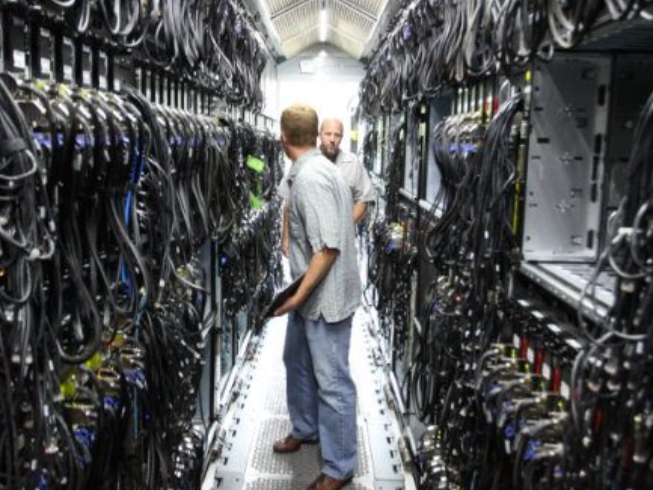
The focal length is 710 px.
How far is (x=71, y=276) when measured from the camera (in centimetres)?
216

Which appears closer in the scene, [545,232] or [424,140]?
[545,232]

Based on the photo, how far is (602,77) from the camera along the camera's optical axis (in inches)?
104

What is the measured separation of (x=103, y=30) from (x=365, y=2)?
7221 mm

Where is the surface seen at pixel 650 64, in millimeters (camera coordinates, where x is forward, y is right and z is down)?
(2613, 1147, -644)

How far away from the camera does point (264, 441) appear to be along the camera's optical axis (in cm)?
493

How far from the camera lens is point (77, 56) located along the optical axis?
2.49 m

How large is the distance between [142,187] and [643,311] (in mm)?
2015

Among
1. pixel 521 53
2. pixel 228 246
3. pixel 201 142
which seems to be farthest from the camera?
pixel 228 246

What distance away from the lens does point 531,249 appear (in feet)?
8.94

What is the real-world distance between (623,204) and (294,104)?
2.92 meters

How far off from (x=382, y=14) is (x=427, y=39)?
4428 millimetres

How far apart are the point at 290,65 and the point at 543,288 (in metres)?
14.6

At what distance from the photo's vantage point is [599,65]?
2.63 metres

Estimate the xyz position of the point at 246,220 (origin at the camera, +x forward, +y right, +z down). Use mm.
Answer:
(6131, -701, -210)

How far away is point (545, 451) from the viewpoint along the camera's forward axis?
2138mm

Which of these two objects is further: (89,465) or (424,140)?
(424,140)

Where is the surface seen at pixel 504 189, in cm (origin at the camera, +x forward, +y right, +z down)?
(271, 66, -21)

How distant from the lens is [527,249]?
2.72 meters

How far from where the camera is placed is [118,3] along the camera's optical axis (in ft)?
8.26

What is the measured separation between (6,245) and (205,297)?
2.67 m

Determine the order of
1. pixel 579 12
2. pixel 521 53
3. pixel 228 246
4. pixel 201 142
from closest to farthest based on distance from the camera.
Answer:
1. pixel 579 12
2. pixel 521 53
3. pixel 201 142
4. pixel 228 246

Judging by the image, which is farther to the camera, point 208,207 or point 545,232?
point 208,207
